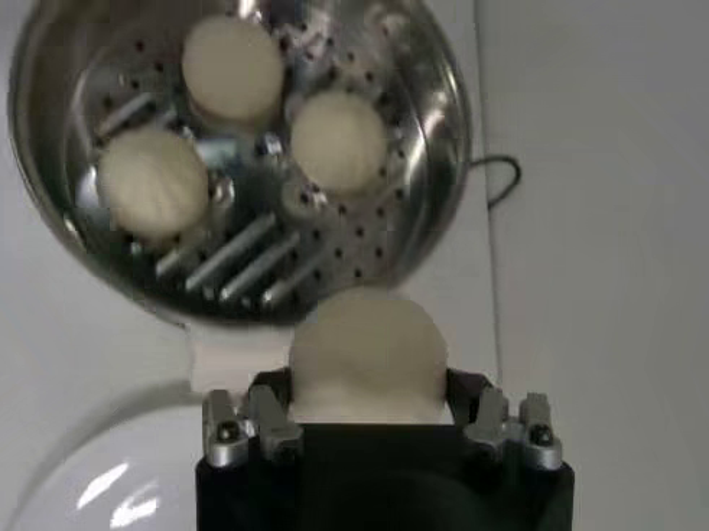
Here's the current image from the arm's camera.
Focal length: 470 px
Between point (x=357, y=243) and point (x=165, y=504), what's closest to the camera? Answer in a sentence. -> Pretty sure it's point (x=357, y=243).
Between point (x=83, y=306) and point (x=376, y=61), what's closest to the camera? Answer in a sentence. -> Pretty sure it's point (x=376, y=61).
Between point (x=16, y=212) and point (x=114, y=126), what's closest to the camera? Answer in a sentence. -> Pretty sure it's point (x=114, y=126).
